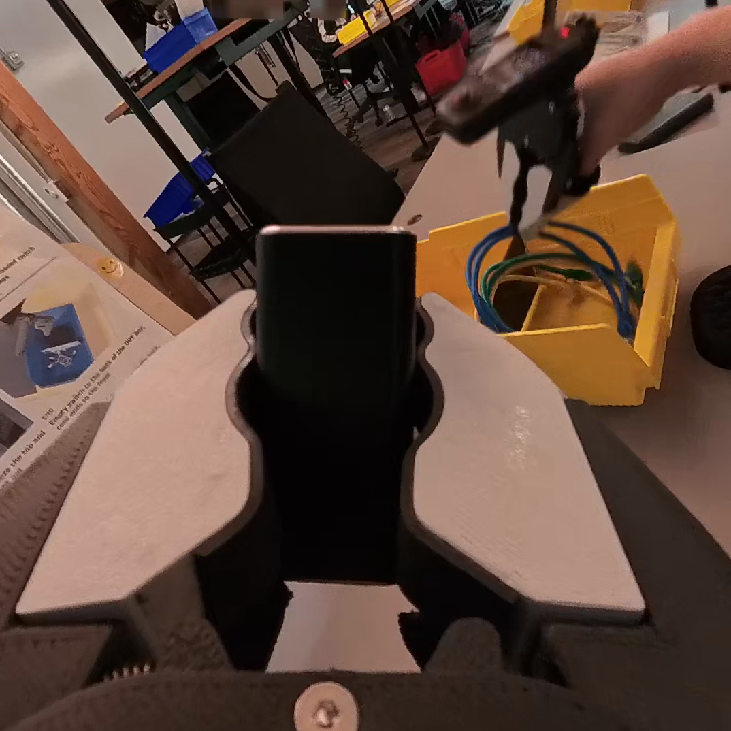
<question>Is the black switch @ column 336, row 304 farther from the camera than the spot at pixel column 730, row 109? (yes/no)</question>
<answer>no</answer>
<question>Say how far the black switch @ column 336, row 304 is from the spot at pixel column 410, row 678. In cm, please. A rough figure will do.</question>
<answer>6</answer>
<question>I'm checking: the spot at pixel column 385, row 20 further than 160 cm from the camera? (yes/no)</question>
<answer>yes</answer>
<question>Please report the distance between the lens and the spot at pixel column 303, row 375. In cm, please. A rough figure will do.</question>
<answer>10</answer>
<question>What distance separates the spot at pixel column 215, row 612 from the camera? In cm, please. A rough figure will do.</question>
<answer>7</answer>
